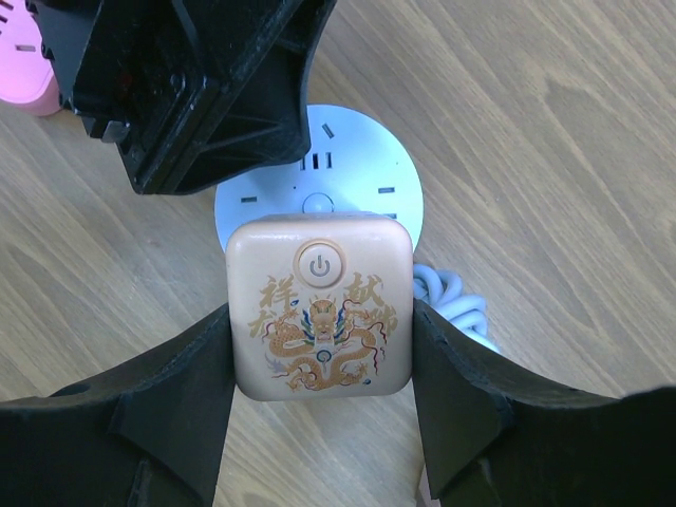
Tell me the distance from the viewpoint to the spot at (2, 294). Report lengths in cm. That's 22.5 centimeters.
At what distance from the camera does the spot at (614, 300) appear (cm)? It's 23.5 centimeters away.
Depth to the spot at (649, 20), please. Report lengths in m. Its depth is about 0.232 meters.
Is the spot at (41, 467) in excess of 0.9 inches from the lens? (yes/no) yes
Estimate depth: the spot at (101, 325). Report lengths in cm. Close to 22.8 centimeters.
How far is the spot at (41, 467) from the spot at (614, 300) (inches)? Roughly 10.5 inches in a straight line.
